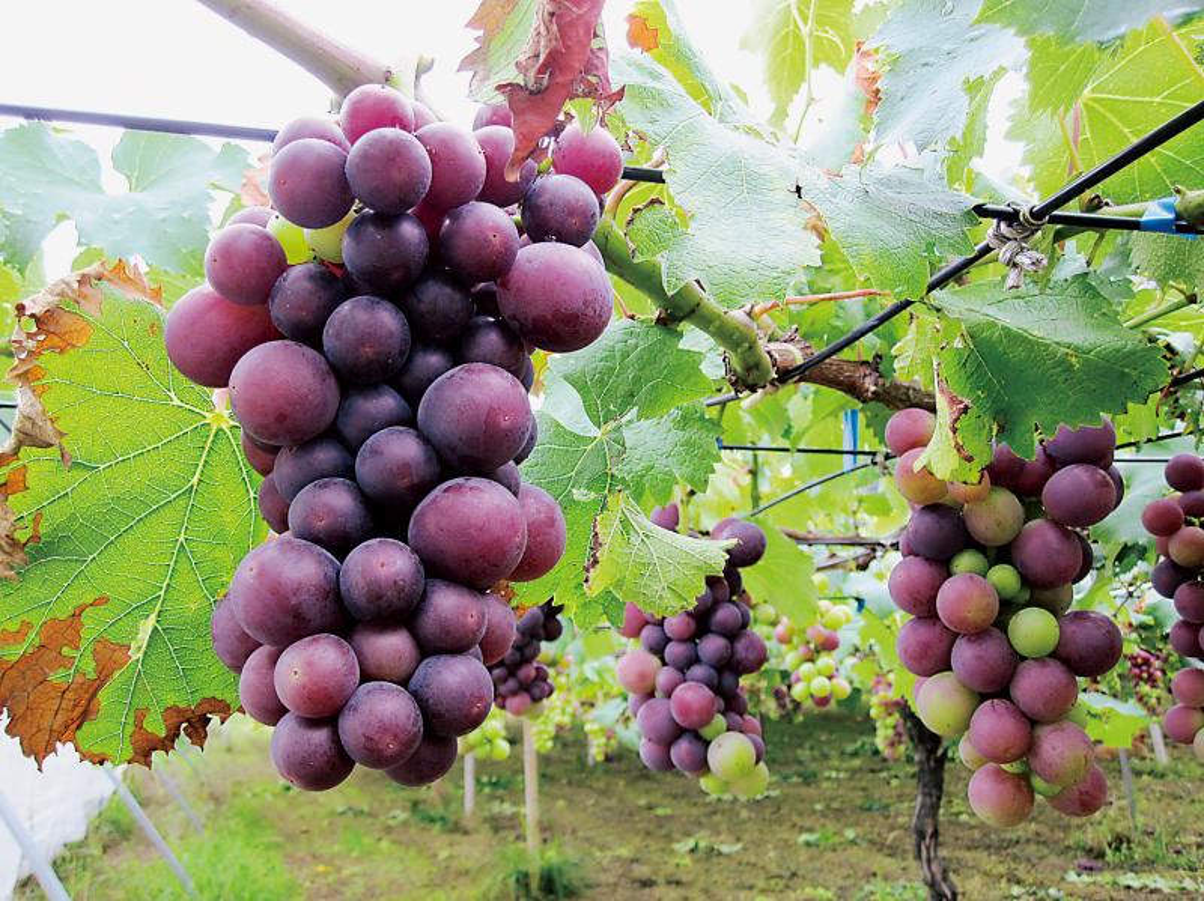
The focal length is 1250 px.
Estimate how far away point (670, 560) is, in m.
0.480
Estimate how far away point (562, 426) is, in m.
0.491
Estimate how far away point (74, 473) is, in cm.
36.8
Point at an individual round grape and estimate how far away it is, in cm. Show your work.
Location: (468, 531)
Edges: (410, 524), (525, 540)
Span in the image = sqrt((525 - 410)**2 + (540 - 524)**2) = 116 px
Physical span ~ 2.8 cm
Distance = focal length * physical span / span in the image = 1250 * 2.8 / 116 = 30.2 cm
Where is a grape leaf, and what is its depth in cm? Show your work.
Location: (1034, 366)
Edges: (944, 399), (1137, 333)
Span in the image = sqrt((1137 - 944)**2 + (399 - 333)**2) = 204 px
Physical span ~ 8.2 cm
Distance = focal length * physical span / span in the image = 1250 * 8.2 / 204 = 50.2 cm
